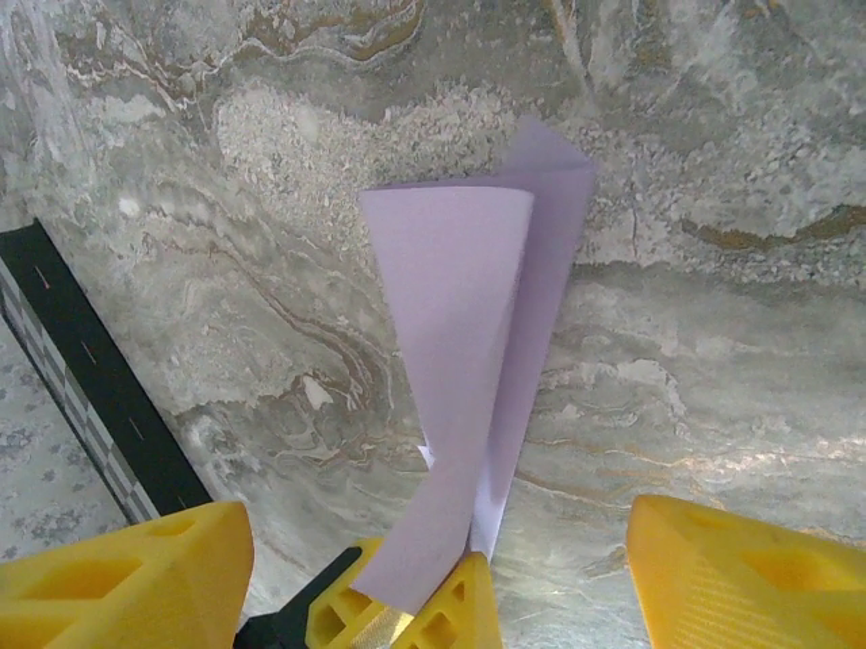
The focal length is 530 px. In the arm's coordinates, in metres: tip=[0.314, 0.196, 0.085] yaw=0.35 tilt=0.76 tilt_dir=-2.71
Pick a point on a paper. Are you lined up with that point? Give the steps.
Paper: pixel (467, 338)
Going straight down, the gripper lands at: (619, 365)
Gap right in the picture: about -0.046 m
Gap up in the picture: about -0.008 m (measured parallel to the ground, though from here the point appears above the landing spot)
Picture right, in the arm's axes = (cos(yaw), sin(yaw)) = (cos(0.35), sin(0.35)) = (0.939, 0.343)
Picture up, in the arm's axes = (-sin(yaw), cos(yaw)) = (-0.343, 0.939)
Move = gap right * picture right + gap up * picture up = -0.046 * (0.939, 0.343) + (-0.008) * (-0.343, 0.939) = (-0.040, -0.023) m
Target = tip + move = (0.314, 0.196) + (-0.040, -0.023) = (0.274, 0.173) m
Distance to move = sqrt((-0.040)^2 + (-0.023)^2) = 0.046 m
Lined up (within 0.02 m)? 0.046 >= 0.02, so no
